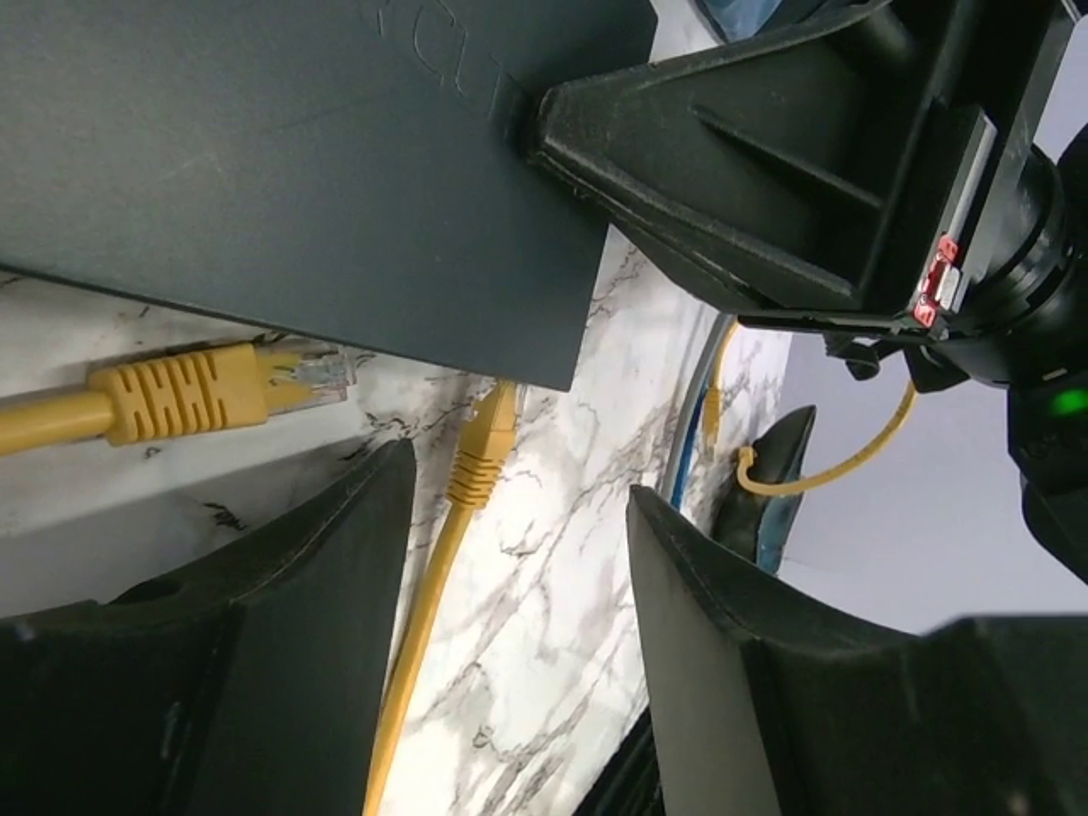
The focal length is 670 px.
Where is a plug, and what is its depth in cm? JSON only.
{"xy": [206, 388], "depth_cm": 10.0}
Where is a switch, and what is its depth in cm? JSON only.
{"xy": [308, 153], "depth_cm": 8.8}
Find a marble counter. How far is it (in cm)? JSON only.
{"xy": [561, 561], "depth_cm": 26.0}
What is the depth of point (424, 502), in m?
0.172
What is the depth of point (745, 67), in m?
0.140
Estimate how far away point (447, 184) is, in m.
0.114
